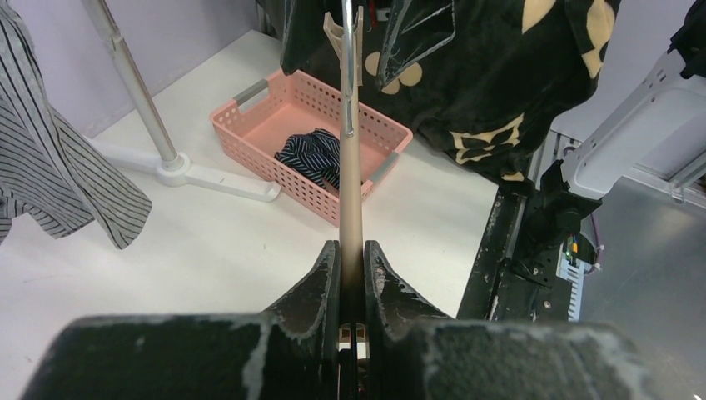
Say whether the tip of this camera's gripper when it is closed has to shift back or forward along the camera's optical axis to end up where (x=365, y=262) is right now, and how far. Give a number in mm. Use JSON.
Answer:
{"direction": "back", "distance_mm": 35}

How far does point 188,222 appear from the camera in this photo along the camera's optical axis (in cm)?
56.8

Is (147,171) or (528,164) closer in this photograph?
(147,171)

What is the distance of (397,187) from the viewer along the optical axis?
66.5cm

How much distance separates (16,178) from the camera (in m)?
0.30

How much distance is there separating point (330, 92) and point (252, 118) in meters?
0.16

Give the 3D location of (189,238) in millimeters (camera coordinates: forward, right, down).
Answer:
(551, -260, 58)

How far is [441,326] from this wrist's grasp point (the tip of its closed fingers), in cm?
11.5

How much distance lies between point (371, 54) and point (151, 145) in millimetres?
428

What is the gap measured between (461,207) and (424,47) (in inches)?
17.03

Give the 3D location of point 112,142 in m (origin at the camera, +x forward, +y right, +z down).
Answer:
(0.644, -0.444, -0.105)

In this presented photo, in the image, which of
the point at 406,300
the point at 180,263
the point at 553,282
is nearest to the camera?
the point at 406,300

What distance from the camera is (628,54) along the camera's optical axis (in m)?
0.65

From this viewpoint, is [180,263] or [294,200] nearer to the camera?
[180,263]

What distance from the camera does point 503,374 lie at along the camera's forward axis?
3.2 cm

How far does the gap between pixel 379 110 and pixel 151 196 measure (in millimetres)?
435

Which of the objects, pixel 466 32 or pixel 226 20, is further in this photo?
pixel 226 20

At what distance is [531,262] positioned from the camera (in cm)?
58.9

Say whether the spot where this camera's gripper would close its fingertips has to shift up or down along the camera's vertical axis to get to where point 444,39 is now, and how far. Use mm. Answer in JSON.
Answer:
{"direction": "up", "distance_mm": 140}

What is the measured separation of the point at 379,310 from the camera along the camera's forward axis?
0.260 ft

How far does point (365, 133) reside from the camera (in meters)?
0.70

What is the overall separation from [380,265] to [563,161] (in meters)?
0.52

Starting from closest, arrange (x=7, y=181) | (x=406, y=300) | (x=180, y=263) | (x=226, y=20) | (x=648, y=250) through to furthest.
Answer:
(x=406, y=300) < (x=7, y=181) < (x=180, y=263) < (x=648, y=250) < (x=226, y=20)

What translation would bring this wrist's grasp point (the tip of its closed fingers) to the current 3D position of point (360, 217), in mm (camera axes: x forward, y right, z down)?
(4, 3, -12)

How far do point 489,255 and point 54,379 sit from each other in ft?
2.06

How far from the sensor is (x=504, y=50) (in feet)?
1.76

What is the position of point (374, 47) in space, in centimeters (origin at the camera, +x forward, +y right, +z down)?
(60.5, 2.6, -25.8)
